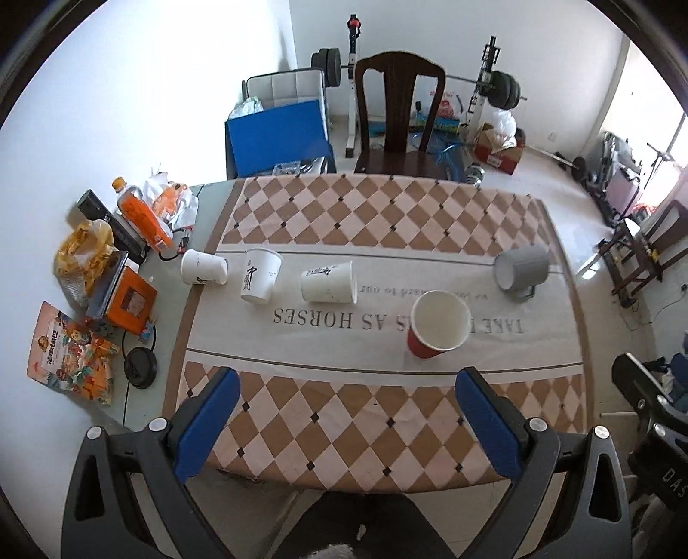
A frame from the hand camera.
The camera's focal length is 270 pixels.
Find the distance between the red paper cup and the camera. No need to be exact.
Roughly 39 centimeters.
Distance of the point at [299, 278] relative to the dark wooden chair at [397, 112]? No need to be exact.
Roughly 104 centimeters.
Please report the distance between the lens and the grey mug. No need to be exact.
Roughly 42 centimeters.
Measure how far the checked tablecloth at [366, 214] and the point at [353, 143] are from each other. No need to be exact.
Roughly 162 centimeters.
